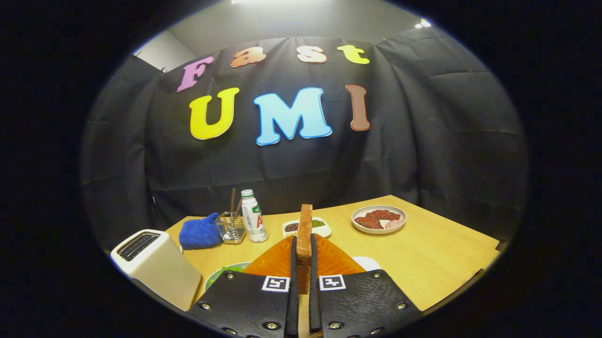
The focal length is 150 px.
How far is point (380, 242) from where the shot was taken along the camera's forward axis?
0.383m

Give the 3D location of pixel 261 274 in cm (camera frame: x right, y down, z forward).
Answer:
(-2.8, 7.1, 7.4)

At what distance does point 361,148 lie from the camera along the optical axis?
749 millimetres

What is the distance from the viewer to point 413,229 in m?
0.398

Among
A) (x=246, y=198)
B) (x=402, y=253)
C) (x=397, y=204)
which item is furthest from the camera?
(x=397, y=204)

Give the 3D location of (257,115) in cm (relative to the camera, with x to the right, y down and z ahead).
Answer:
(-23.9, -33.5, 67.6)

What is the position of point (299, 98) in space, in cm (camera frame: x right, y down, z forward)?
(-3.2, -43.6, 67.2)

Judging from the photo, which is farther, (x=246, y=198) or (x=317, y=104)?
(x=317, y=104)

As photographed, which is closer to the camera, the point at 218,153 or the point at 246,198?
the point at 246,198

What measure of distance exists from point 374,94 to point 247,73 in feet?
2.412

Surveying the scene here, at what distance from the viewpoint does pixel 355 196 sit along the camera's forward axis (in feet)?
2.580

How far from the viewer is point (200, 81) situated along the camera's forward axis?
615 millimetres

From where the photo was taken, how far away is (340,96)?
690mm

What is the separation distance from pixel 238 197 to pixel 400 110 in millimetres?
1009

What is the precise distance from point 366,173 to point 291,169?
1.281ft

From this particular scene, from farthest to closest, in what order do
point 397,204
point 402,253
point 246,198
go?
point 397,204 → point 246,198 → point 402,253

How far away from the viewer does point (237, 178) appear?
0.700 metres

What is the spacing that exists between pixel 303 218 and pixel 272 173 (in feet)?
1.862

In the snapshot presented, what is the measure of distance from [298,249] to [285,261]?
2.3 centimetres

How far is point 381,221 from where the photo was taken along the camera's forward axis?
1.646 feet

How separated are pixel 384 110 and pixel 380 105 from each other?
0.123ft

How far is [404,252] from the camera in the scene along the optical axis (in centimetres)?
30.2
